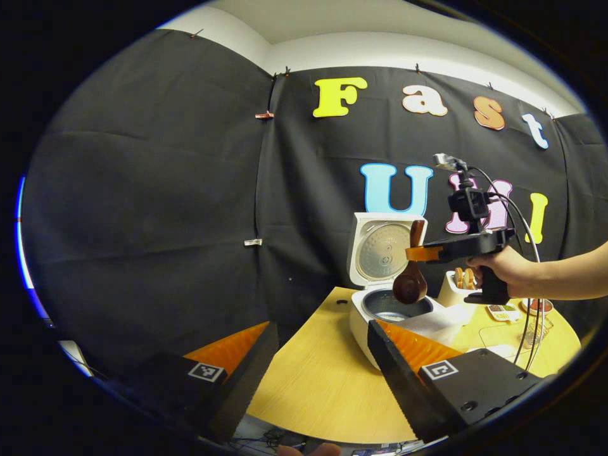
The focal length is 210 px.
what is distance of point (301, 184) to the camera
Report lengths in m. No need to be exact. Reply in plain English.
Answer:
Estimated at 0.96 meters.
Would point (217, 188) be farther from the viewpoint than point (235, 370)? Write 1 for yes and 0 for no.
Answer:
1
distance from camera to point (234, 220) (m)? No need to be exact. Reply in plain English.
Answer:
Roughly 0.85 meters.
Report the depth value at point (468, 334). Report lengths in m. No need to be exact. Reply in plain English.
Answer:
It's roughly 0.41 meters from the lens.
